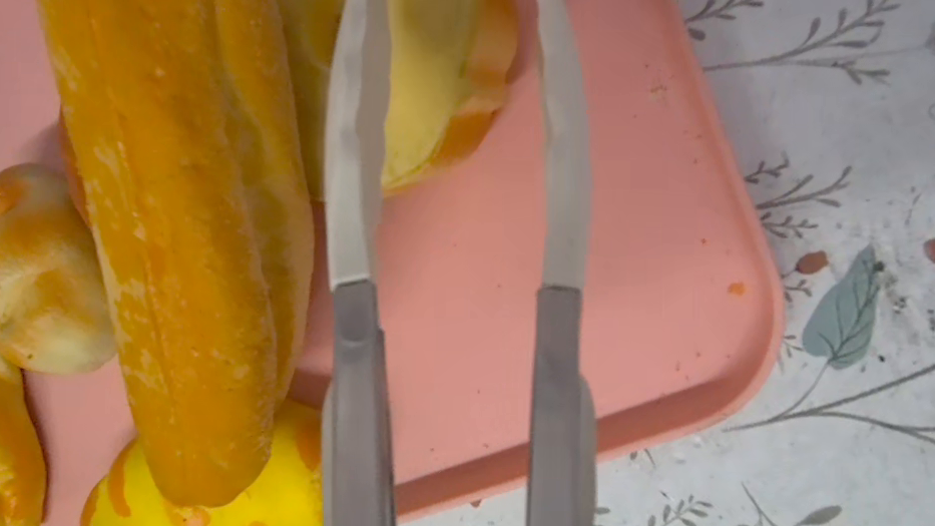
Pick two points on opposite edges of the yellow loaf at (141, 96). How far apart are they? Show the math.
True size ≈ 4.7 cm
Edges: (63, 115), (286, 62)
Size in the image = sqrt((286 - 63)^2 + (115 - 62)^2) = 229 px
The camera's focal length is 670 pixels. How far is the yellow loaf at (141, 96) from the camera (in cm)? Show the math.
Depth = focal length * true size / size in the image = 670 * 4.7 / 229 = 13.8 cm
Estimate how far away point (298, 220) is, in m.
0.174
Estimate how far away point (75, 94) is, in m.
0.135
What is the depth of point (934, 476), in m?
0.187
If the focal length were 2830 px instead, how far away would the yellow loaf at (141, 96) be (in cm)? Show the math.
Depth = focal length * true size / size in the image = 2830 * 4.7 / 229 = 58.1 cm
